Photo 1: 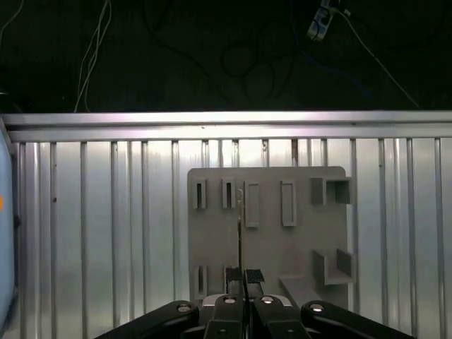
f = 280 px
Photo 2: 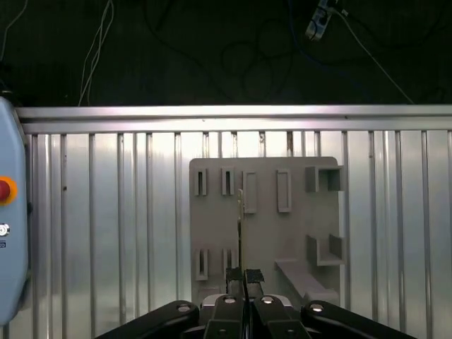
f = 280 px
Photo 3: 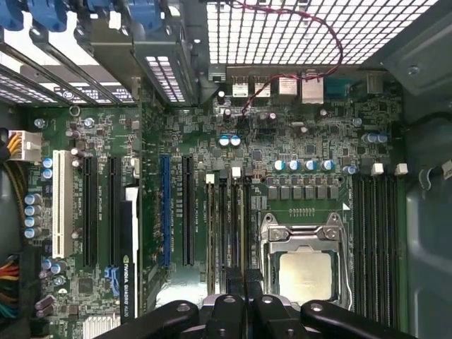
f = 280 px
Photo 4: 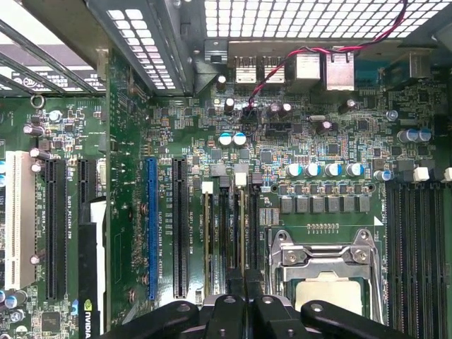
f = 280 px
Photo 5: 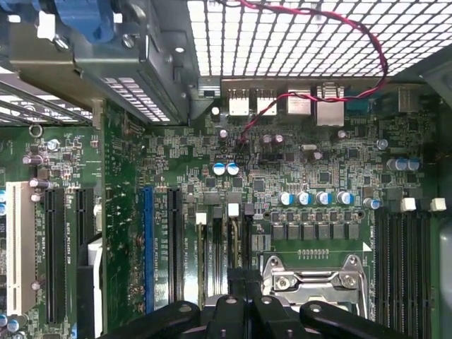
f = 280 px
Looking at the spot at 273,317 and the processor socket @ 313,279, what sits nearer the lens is the spot at 273,317.
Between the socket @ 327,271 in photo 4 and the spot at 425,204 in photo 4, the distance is 81 mm.
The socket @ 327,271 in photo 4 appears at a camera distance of 183 mm.
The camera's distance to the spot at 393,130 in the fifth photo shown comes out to 198 mm.
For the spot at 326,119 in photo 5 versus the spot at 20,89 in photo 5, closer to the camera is the spot at 20,89 in photo 5.
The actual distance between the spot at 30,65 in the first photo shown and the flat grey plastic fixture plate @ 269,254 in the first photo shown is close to 1348 mm.
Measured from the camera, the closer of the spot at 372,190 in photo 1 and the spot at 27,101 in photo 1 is the spot at 372,190 in photo 1.
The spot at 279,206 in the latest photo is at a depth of 195 mm.
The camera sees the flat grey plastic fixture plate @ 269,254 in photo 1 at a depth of 362 mm.
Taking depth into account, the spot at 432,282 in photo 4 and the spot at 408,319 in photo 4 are 30 mm apart.
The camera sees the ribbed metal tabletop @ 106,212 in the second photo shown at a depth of 388 mm.
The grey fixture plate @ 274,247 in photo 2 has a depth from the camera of 387 mm.
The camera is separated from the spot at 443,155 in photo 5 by 188 mm.
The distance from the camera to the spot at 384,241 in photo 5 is 194 mm.
